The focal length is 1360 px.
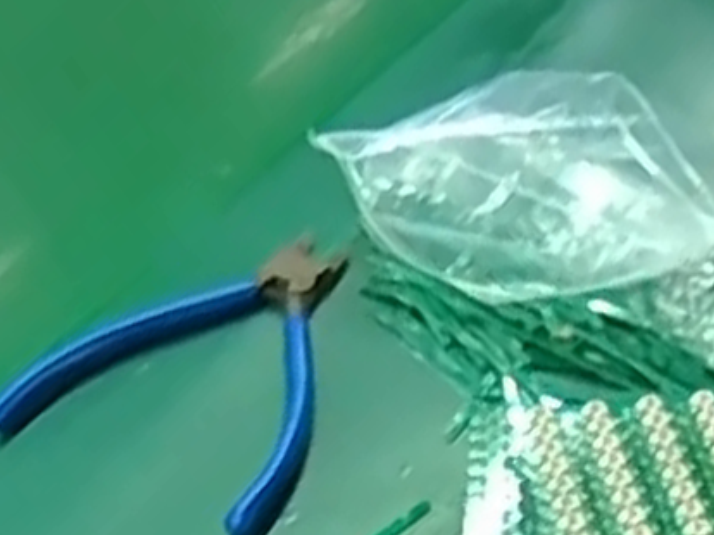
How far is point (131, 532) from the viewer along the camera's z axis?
17.18 inches

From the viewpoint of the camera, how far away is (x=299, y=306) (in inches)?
19.86

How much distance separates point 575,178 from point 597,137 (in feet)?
0.085

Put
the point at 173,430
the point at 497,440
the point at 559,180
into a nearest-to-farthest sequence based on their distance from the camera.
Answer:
the point at 497,440 → the point at 173,430 → the point at 559,180

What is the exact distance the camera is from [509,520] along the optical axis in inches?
15.75

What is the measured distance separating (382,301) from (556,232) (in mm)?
73

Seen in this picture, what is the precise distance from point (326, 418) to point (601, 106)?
15.6cm

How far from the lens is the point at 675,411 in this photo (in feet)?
1.371

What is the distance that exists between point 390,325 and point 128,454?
109 mm

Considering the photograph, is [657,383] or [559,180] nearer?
[657,383]

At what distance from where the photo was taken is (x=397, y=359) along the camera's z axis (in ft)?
1.618

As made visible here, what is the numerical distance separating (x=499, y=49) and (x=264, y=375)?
0.244 meters

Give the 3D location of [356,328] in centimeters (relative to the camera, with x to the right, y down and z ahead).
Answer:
(0.0, 2.3, 51.0)

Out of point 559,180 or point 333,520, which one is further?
point 559,180

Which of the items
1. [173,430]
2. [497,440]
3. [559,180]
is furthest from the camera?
[559,180]

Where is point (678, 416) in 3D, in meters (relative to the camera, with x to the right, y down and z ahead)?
(0.101, 0.047, 0.416)

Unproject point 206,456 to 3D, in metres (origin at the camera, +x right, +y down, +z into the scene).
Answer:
(-0.050, 0.063, 0.456)

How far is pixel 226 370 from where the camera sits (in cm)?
49.0

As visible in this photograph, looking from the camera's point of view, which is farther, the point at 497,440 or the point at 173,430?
the point at 173,430

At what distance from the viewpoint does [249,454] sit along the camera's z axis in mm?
452

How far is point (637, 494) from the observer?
0.391 metres

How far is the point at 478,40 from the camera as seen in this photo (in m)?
0.670

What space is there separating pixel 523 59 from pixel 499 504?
30.7cm
